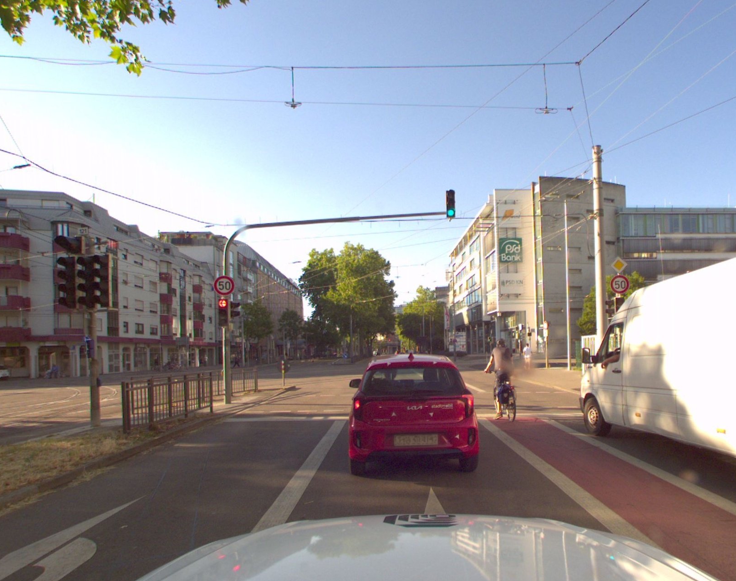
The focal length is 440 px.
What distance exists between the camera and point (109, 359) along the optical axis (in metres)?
49.6

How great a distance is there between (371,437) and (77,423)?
9766mm

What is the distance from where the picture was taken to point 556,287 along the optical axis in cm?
5989

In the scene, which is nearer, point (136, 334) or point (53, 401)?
point (53, 401)

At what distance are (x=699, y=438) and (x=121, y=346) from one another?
187ft

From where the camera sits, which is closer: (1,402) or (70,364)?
(1,402)

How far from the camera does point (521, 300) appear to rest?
213 feet

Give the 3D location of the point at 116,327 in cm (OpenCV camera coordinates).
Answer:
(-2714, 434, 5174)

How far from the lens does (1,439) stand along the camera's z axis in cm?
919

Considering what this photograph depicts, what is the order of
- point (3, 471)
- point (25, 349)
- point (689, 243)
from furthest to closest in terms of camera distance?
point (689, 243) → point (25, 349) → point (3, 471)

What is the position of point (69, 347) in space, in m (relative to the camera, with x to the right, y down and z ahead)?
(-27.46, 5.51, 44.26)

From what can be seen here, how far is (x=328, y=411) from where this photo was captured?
11099 millimetres

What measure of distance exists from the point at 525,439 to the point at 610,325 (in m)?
2.39

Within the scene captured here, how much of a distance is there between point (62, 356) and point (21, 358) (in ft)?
23.0

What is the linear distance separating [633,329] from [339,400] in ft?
30.3

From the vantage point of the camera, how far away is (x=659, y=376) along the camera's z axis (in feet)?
17.7

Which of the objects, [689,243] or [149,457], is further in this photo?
[689,243]

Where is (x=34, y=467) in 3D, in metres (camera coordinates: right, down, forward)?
(-4.02, 2.16, 5.64)

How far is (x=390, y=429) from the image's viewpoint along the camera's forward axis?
5.02m

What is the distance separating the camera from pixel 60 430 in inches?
380

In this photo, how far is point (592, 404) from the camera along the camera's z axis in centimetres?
740

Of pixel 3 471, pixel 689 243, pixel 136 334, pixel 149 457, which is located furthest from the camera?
pixel 689 243

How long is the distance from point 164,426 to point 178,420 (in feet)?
2.19
